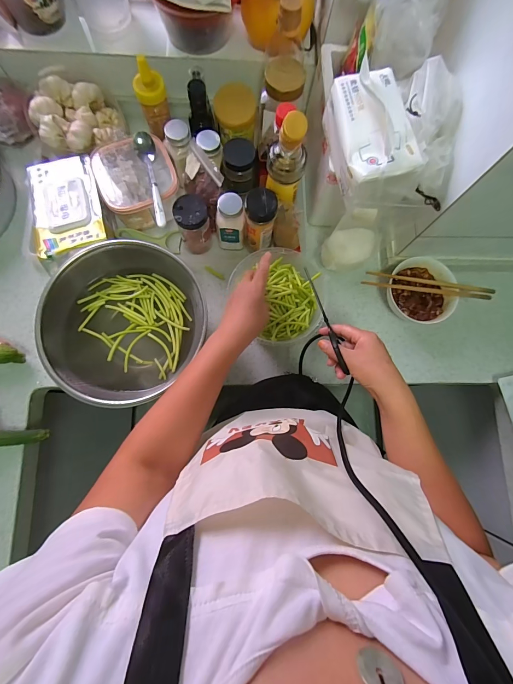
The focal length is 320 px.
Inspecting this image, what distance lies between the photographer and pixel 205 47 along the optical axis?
59.3 centimetres

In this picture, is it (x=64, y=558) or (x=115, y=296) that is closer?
(x=64, y=558)

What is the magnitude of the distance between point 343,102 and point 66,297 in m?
0.511

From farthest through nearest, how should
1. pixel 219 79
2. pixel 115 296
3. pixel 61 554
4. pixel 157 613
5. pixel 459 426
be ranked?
1. pixel 459 426
2. pixel 219 79
3. pixel 115 296
4. pixel 61 554
5. pixel 157 613

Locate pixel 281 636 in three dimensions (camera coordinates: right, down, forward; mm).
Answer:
(12, 142, 152)

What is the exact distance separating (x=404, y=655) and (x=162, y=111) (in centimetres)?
73.8

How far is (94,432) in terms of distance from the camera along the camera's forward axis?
75.9 centimetres

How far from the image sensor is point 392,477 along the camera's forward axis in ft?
0.896

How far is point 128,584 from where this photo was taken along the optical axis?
18.1 centimetres

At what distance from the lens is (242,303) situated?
0.439 metres

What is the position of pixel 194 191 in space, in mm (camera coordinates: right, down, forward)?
(-109, -267, 560)

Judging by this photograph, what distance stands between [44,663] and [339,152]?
0.574m

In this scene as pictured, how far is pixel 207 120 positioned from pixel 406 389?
57.0 centimetres

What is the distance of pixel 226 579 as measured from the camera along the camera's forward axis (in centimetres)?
18.2

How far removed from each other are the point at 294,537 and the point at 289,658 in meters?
0.066

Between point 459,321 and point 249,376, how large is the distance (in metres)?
0.434

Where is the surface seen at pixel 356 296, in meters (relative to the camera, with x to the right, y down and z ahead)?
(0.203, -0.093, 0.639)

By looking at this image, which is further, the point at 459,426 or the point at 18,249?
the point at 459,426

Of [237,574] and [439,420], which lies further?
[439,420]

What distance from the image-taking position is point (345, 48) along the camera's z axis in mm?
548

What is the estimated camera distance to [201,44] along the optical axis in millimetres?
588

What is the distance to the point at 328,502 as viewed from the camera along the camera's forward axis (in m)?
0.240

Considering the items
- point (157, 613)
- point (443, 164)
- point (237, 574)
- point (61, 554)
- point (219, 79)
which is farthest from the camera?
point (219, 79)
